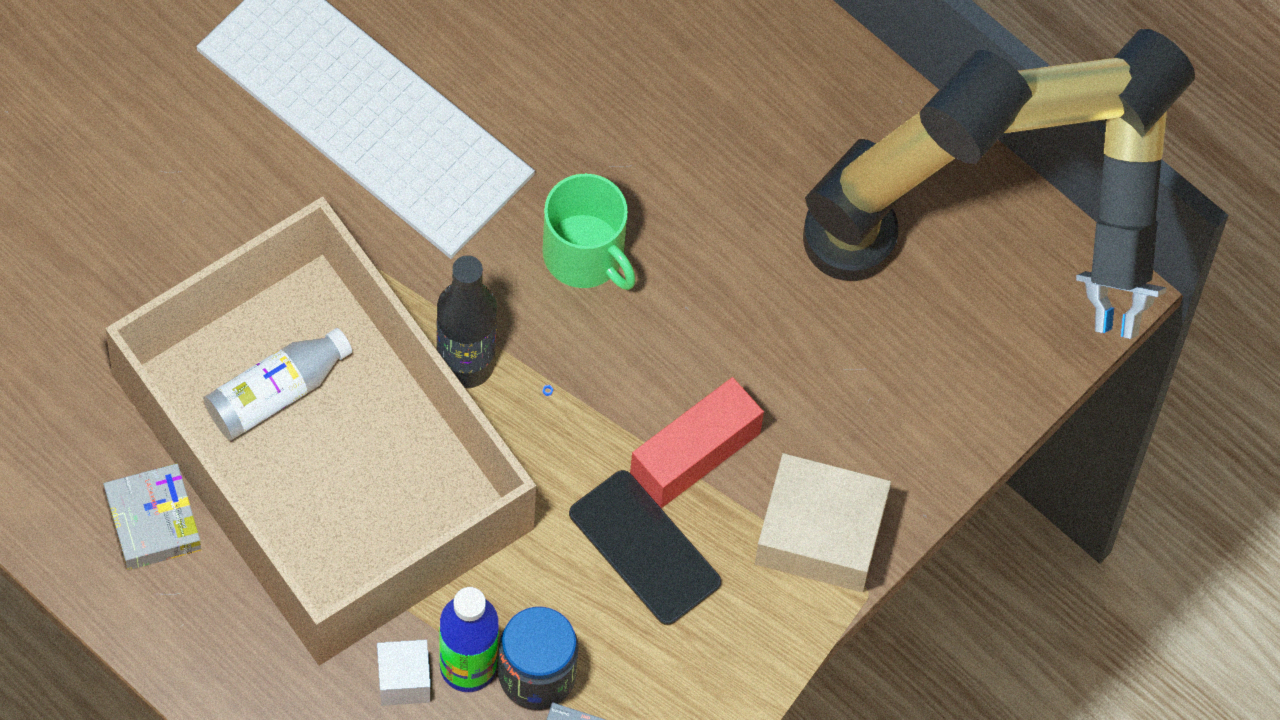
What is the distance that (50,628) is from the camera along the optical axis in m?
5.817

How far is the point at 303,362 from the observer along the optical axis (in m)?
5.072

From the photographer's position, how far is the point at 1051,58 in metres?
6.159

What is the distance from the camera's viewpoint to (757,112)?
5264mm

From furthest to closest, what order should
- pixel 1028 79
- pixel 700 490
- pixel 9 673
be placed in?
1. pixel 9 673
2. pixel 700 490
3. pixel 1028 79

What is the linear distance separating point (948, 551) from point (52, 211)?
126.0 cm

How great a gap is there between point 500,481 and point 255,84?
52.4cm

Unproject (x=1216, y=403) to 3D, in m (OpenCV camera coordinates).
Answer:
(0.688, 0.052, 5.986)

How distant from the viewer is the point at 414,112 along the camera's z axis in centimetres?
523.0

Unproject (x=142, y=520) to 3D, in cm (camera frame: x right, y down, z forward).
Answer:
(-49.8, 16.1, 502.5)

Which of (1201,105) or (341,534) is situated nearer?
(341,534)

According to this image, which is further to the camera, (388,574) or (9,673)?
(9,673)

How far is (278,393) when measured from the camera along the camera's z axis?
5.065 m

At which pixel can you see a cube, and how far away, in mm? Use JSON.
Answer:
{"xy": [403, 672], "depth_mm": 4953}

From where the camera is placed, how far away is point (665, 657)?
16.472 feet

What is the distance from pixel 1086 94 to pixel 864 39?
0.553 m

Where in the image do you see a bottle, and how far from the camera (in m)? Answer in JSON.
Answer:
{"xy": [274, 383], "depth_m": 5.063}

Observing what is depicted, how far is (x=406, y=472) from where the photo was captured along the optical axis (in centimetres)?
508.5

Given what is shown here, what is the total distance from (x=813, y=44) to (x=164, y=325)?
762 millimetres
